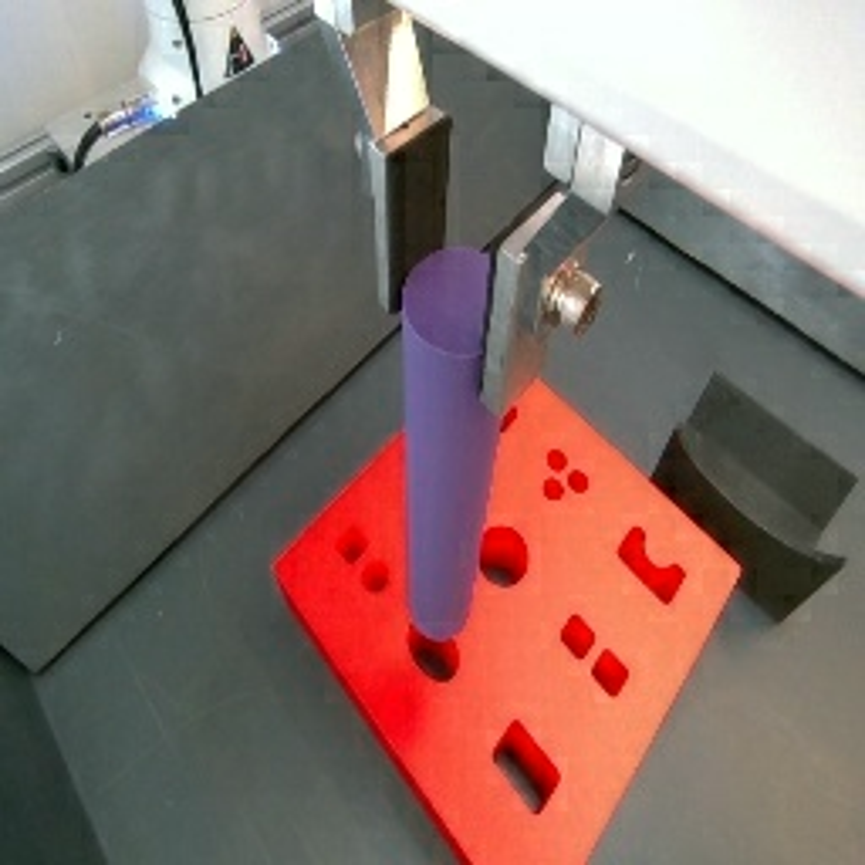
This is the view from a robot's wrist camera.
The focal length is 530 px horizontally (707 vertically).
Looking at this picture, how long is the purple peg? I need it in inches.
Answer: Approx. 6.3 inches
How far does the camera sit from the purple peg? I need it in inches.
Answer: Approx. 6.7 inches
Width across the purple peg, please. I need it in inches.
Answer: Approx. 1.1 inches
